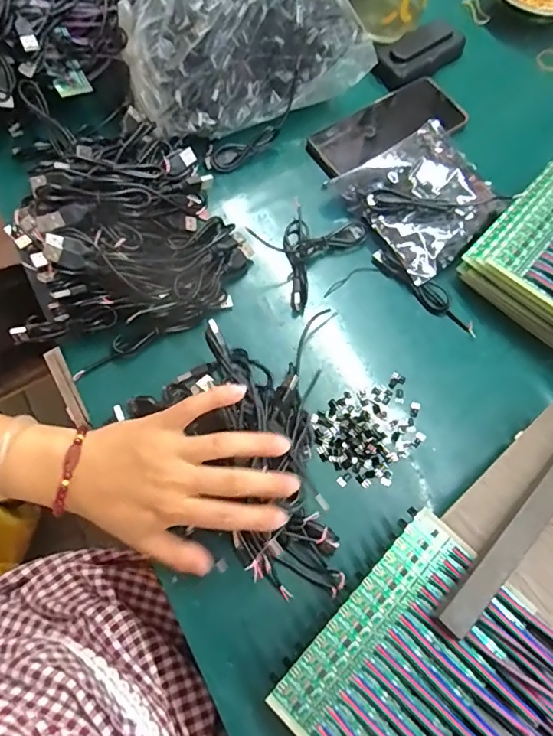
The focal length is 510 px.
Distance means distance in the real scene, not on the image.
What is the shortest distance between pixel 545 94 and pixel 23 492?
0.650m

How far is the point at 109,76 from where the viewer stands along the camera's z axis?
1.688ft

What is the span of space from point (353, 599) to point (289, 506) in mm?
75

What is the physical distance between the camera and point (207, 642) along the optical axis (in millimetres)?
361

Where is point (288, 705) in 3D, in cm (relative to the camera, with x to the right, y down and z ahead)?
(0.7, 21.1, 32.1)

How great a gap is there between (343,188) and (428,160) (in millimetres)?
83

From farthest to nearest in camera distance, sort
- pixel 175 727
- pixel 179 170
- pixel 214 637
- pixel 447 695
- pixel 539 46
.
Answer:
1. pixel 539 46
2. pixel 179 170
3. pixel 175 727
4. pixel 214 637
5. pixel 447 695

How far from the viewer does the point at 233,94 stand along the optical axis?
1.629 feet

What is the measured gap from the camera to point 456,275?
1.554 feet

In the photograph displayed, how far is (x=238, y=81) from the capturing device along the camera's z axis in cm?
48.8

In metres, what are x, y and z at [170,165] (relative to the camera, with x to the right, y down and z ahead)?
(-0.093, -0.178, 0.451)

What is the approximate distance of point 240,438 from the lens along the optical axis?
352mm

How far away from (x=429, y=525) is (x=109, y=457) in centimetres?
23.0

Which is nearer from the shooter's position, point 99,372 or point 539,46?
point 99,372

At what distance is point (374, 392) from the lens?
1.433 ft

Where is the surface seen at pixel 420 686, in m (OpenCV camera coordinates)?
(0.092, 0.205, 0.330)

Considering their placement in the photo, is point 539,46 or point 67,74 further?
point 539,46

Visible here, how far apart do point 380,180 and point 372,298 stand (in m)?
0.117

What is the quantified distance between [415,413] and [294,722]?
0.785 ft

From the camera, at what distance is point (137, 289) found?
0.427 metres

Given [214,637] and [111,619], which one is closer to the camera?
[214,637]

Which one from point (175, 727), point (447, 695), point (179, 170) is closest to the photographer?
point (447, 695)

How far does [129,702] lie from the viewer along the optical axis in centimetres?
38.4
